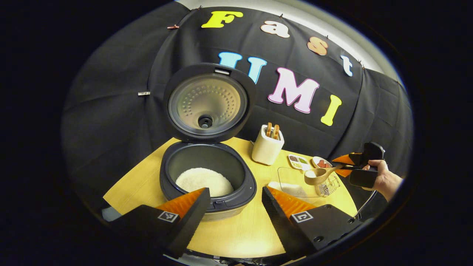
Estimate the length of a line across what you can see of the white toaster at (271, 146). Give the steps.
True size ~ 13.3 cm
Edges: (255, 140), (280, 150)
Size in the image = sqrt((280 - 255)**2 + (150 - 140)**2) = 27 px
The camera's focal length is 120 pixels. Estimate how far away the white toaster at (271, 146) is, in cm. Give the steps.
Depth = focal length * true size / size in the image = 120 * 13.3 / 27 = 59.1 cm
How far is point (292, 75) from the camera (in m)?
0.67
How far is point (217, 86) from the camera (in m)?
0.25
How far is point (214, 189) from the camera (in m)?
0.30
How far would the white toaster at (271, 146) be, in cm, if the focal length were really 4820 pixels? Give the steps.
Depth = focal length * true size / size in the image = 4820 * 13.3 / 27 = 2374.3 cm
